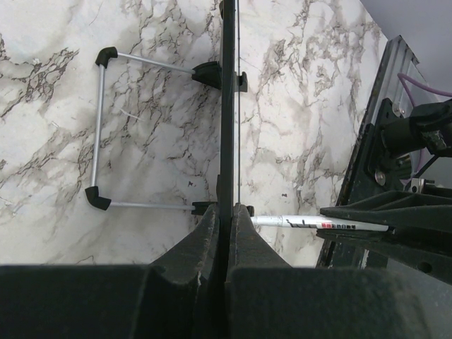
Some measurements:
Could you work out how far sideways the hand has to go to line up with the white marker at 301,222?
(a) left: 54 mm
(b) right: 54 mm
b

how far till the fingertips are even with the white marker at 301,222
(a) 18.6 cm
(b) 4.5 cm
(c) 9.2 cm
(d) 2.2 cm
b

